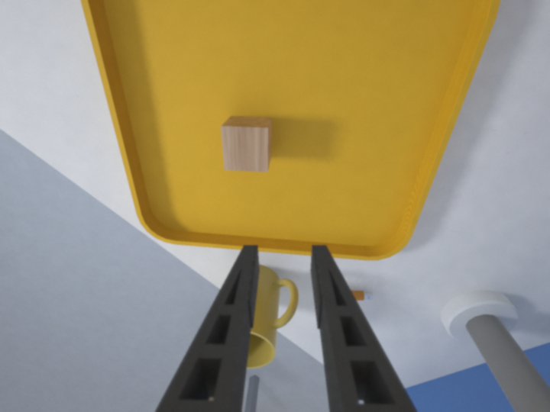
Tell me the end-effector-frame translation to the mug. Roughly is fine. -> 2 centimeters to the left, 20 centimeters down and 13 centimeters forward
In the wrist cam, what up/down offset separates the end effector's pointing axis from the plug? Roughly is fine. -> 23 centimeters down
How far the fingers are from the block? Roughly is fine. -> 16 centimeters
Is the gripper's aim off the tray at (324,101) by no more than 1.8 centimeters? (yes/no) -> no
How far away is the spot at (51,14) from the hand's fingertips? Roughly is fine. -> 31 centimeters
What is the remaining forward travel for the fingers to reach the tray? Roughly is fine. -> 20 centimeters
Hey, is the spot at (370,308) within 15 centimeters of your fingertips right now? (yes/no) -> no
